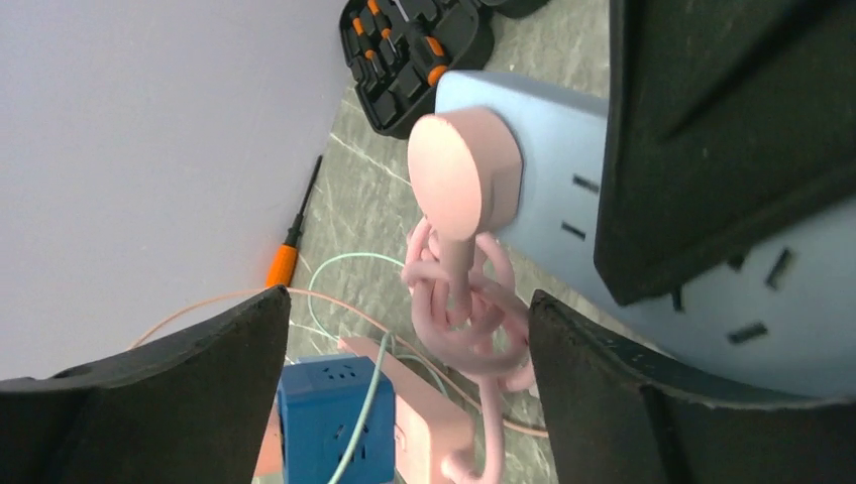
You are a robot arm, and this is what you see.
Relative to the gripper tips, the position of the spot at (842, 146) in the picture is higher.
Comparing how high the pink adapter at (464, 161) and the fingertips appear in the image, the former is higher.
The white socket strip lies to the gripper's right.
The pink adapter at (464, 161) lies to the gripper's right.
